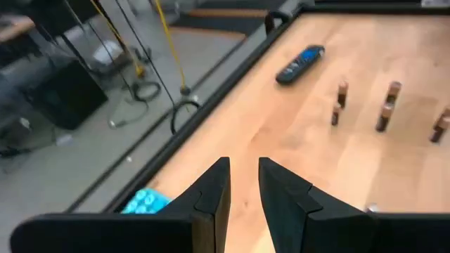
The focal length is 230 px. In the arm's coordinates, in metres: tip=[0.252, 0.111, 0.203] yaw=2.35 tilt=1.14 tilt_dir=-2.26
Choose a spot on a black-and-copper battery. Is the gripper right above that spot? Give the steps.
Black-and-copper battery: at (388, 107)
Where the gripper would land: below the image
Offset right in the image ≈ 0.183 m
Offset up in the image ≈ 0.178 m
Image right, in the arm's axes = (cos(yaw), sin(yaw)) = (cos(2.35), sin(2.35)) = (-0.703, 0.711)
Image up, in the arm's axes = (-sin(yaw), cos(yaw)) = (-0.711, -0.703)
Move = offset right * image right + offset up * image up = 0.183 * (-0.703, 0.711) + 0.178 * (-0.711, -0.703) = (-0.255, 0.005) m
New position = tip + move = (0.252, 0.111) + (-0.255, 0.005) = (-0.003, 0.116) m
Distance to move = sqrt((-0.255)^2 + 0.005^2) = 0.255 m
Lined up (within 0.02 m)? 0.255 >= 0.02, so no
